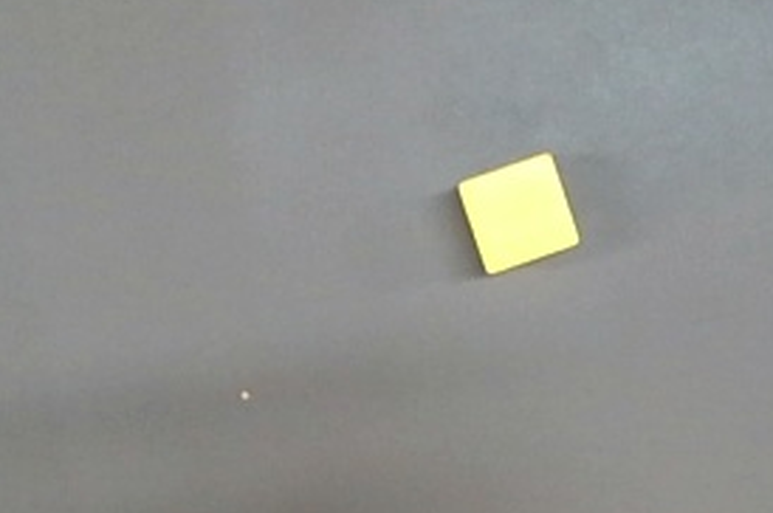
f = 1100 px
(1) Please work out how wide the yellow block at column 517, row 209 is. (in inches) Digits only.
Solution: 1.9
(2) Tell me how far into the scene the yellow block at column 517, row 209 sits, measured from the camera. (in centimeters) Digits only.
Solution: 54.3
